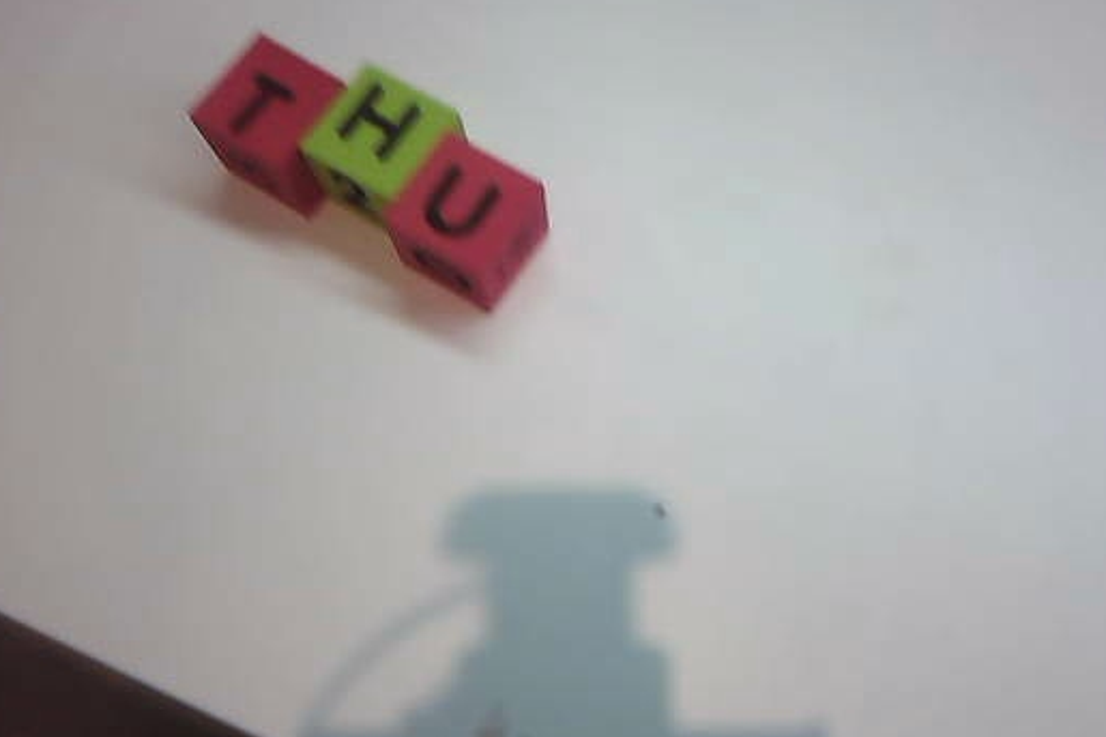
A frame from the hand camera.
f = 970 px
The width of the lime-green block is 6.2 centimeters.
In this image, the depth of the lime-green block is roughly 42.4 centimeters.
